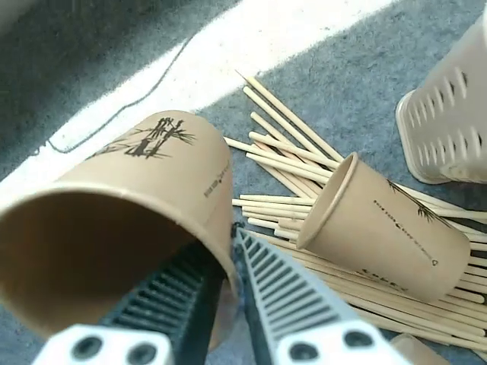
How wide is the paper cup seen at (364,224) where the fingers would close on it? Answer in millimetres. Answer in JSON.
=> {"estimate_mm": 56}
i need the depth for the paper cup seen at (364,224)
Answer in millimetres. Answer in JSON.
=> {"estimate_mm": 201}
